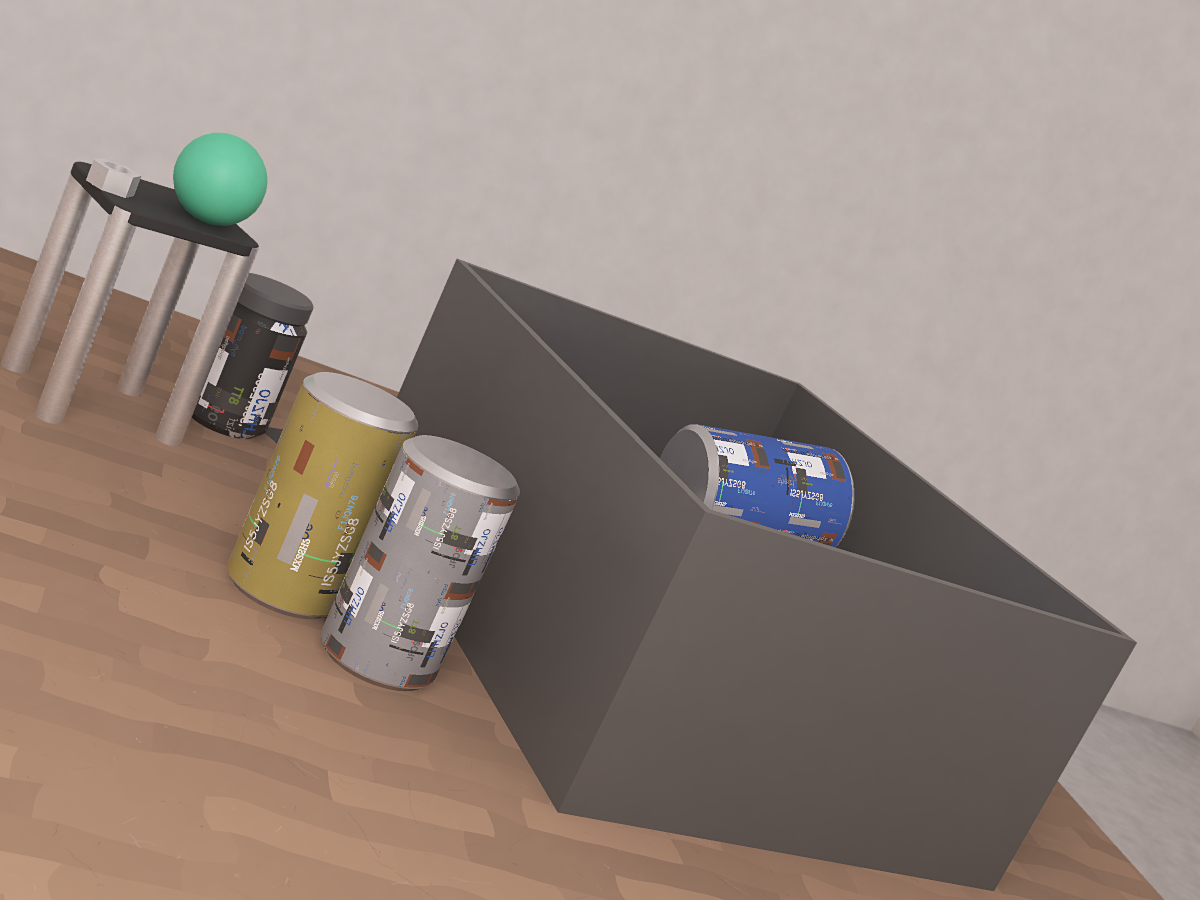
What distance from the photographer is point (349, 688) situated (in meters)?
0.82

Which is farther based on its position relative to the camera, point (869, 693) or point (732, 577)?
point (869, 693)

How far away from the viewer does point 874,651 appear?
83.1 cm

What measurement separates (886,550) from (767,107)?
2732 mm

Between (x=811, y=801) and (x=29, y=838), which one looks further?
(x=811, y=801)

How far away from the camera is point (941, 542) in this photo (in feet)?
3.44

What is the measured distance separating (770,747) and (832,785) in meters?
0.05

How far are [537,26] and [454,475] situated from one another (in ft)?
9.13

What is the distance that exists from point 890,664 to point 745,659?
0.09 meters

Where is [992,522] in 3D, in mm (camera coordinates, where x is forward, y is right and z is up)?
(4363, 1060, -196)

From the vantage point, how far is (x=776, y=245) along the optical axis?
382.6 cm

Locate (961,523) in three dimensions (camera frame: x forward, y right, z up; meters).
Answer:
(1.038, 0.232, -0.047)

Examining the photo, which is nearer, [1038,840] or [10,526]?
[10,526]

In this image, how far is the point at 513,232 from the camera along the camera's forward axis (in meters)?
3.60

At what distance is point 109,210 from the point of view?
3.112 ft

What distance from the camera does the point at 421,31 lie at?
11.035ft

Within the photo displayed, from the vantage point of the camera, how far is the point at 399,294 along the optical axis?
357.0 cm
